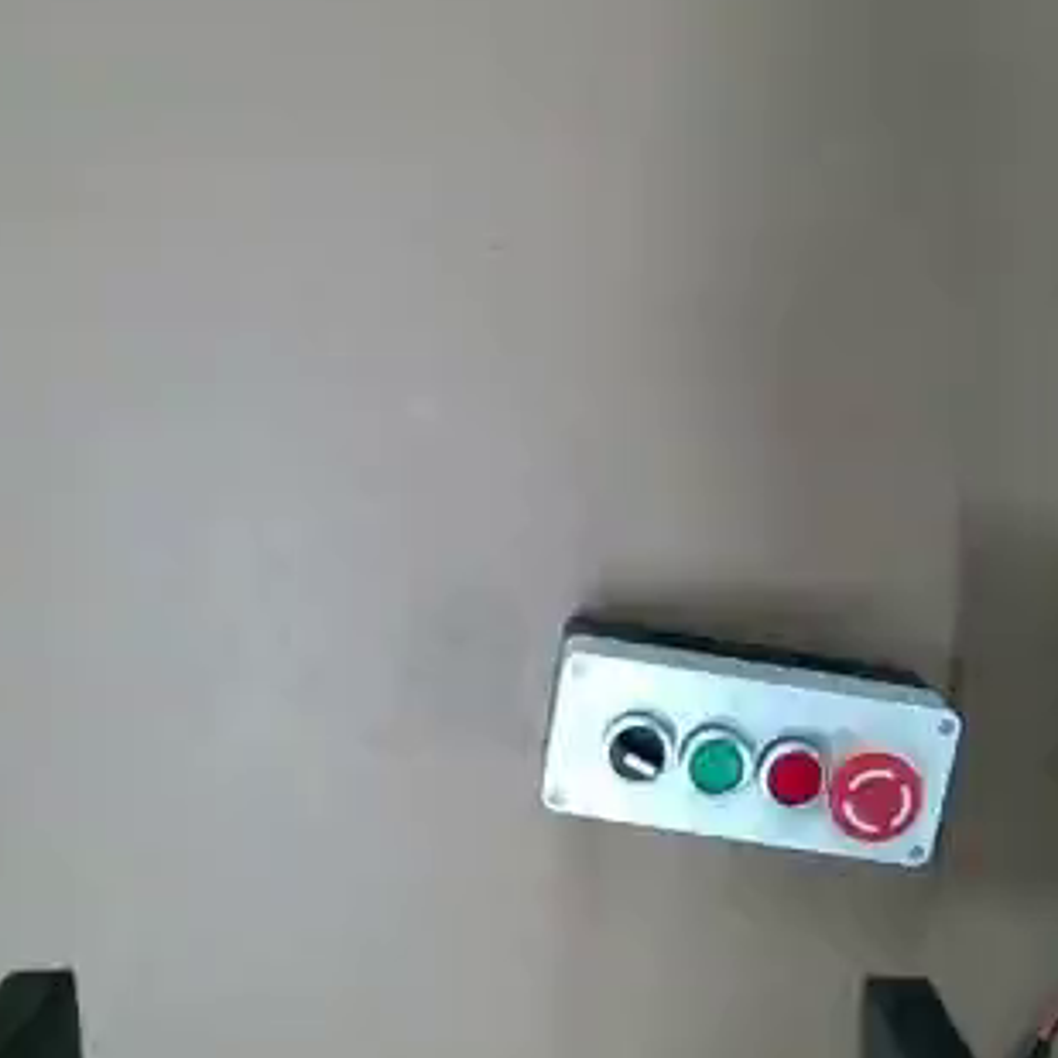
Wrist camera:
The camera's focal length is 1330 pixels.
Across, is the small red button at pixel x=874, y=796 bigger than 3 inches?
(A) Yes
(B) No
Answer:
(B) No
Judging by the image, how wide do you think the control box at pixel x=785, y=751 is?
(A) 1.5 inches
(B) 3.3 inches
(C) 0.7 inches
Answer:
(B) 3.3 inches
The control box at pixel x=785, y=751 — depth?
(A) 22.0 inches
(B) 44.3 inches
Answer:
(A) 22.0 inches
How far apart are the control box at pixel x=785, y=751 and the small red button at pixel x=874, y=796 in real space, point to point?
(A) 3.2 inches
(B) 1.6 inches
Answer:
(B) 1.6 inches
how long the control box at pixel x=785, y=751 in real life
(A) 15.9 inches
(B) 6.7 inches
(C) 24.5 inches
(D) 10.3 inches
Answer:
(B) 6.7 inches
Report the depth value at the small red button at pixel x=874, y=796.
(A) 33.1 inches
(B) 21.8 inches
Answer:
(B) 21.8 inches
